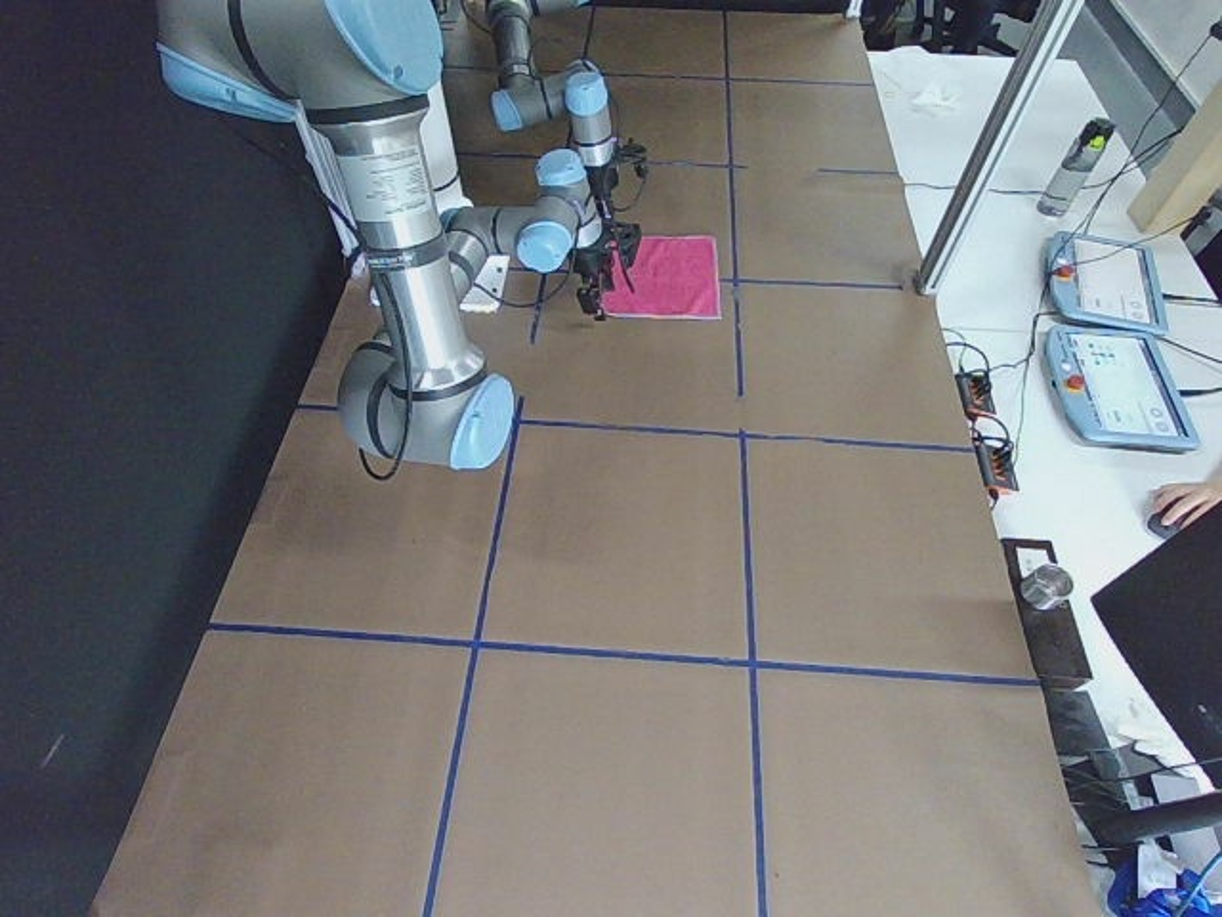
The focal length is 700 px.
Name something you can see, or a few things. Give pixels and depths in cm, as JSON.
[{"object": "small metal cup", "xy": [1045, 587], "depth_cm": 107.7}, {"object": "aluminium frame post", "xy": [1054, 29], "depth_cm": 101.3}, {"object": "black monitor corner", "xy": [1165, 612], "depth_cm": 88.0}, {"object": "wooden board", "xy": [1186, 172], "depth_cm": 159.5}, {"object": "grey water bottle", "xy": [1087, 148], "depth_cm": 162.2}, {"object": "black box under cup", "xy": [1056, 650], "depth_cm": 105.2}]
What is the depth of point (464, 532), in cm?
112.5
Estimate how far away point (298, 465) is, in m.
1.198
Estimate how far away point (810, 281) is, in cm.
145.9
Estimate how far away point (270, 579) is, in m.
1.076
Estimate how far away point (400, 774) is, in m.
0.922
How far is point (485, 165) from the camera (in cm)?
169.5
